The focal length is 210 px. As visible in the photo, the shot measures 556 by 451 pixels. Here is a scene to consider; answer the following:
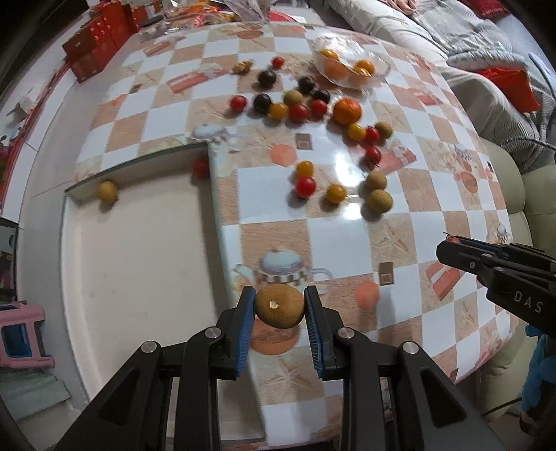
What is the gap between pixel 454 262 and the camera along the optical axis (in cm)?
12.4

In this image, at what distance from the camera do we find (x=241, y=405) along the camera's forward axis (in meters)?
0.164

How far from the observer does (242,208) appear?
21.3 centimetres

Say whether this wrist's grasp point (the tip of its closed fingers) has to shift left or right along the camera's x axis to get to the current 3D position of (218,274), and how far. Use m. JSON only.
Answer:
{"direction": "left", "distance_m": 0.057}

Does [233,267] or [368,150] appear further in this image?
[368,150]

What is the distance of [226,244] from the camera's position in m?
0.204

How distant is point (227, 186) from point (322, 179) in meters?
0.103

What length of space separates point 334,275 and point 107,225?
0.261 meters

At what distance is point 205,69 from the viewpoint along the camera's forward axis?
256 millimetres

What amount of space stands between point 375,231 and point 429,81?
450 millimetres

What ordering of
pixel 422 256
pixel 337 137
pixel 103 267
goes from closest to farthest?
pixel 103 267
pixel 422 256
pixel 337 137

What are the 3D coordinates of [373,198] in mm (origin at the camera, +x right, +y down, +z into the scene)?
(97, -41, 208)

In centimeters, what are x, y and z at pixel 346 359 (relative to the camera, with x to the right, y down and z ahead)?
(2.5, 4.6, 6.8)

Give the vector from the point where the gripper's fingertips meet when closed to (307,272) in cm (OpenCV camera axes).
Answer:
(2.7, 0.0, 7.5)

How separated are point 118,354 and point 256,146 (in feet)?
0.941

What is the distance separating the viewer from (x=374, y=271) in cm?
21.1

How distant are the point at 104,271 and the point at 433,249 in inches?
15.57

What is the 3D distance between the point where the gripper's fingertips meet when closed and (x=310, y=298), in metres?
0.027

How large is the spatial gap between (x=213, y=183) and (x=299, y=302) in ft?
0.421

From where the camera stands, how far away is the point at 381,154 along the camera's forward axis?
0.225 m

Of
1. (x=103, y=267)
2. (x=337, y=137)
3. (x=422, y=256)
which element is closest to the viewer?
(x=103, y=267)

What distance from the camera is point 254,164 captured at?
0.738 feet

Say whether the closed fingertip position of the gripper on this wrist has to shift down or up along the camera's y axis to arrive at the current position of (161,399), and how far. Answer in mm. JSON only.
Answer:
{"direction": "down", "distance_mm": 21}

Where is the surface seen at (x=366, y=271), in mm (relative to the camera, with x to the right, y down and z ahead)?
(91, 37, 210)

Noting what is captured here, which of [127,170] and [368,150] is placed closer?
[127,170]

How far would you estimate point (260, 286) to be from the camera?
0.199m

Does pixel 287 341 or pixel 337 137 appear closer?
pixel 287 341
